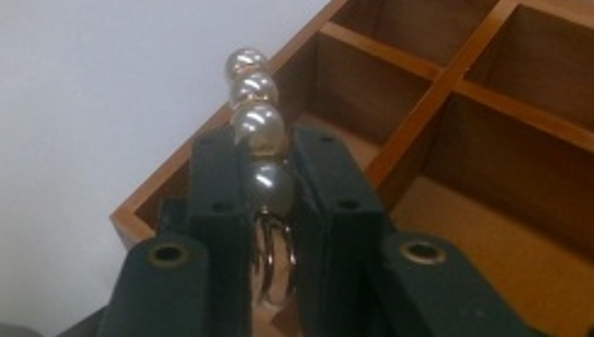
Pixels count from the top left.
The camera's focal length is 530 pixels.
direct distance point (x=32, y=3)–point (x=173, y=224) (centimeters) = 31
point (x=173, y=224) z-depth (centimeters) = 9
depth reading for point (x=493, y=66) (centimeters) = 27
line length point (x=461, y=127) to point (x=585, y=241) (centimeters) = 7
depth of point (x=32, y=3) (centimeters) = 33
